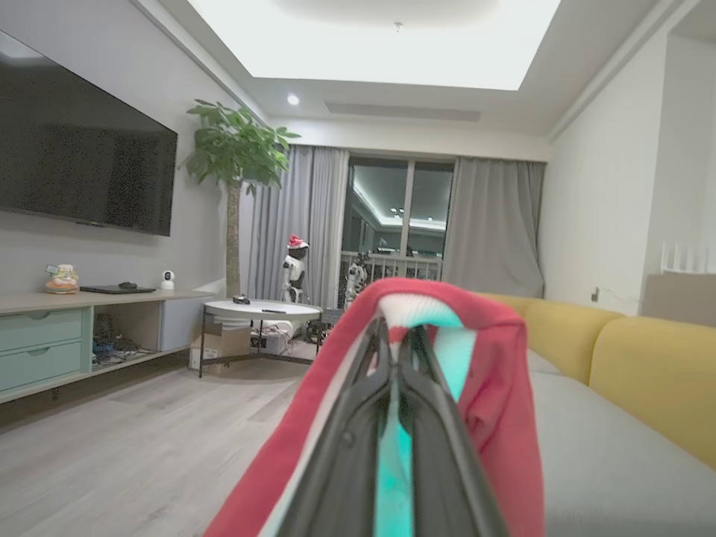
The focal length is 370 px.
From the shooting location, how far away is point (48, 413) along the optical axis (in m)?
1.760

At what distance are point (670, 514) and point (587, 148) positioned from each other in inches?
108.33

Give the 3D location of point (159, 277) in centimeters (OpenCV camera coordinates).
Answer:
(-134.0, 6.6, 266.7)

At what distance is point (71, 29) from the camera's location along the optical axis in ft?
6.530

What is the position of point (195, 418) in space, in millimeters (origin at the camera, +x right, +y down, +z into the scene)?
(-749, 699, 1809)

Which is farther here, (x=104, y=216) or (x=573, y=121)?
(x=573, y=121)

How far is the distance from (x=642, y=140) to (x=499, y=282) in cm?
181.2

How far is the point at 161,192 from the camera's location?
8.336 feet

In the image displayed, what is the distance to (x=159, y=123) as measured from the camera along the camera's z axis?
2510 mm

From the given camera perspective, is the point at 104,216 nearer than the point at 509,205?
Yes

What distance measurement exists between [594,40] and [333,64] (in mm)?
1969

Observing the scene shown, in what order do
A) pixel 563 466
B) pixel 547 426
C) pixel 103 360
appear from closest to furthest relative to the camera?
pixel 563 466, pixel 547 426, pixel 103 360

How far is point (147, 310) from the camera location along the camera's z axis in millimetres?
2241

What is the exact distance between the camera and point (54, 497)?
1.163 metres

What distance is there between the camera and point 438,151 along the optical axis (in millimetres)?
3790

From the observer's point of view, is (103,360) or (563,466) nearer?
(563,466)

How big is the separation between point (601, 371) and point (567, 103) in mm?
2509

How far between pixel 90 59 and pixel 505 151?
10.893ft

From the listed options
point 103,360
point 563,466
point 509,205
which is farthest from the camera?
point 509,205

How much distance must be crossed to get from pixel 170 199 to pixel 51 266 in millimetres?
864

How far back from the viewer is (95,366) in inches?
74.59

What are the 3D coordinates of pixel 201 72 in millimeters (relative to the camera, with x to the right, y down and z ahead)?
(-1199, -1514, 2988)

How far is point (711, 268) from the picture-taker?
160.5 cm
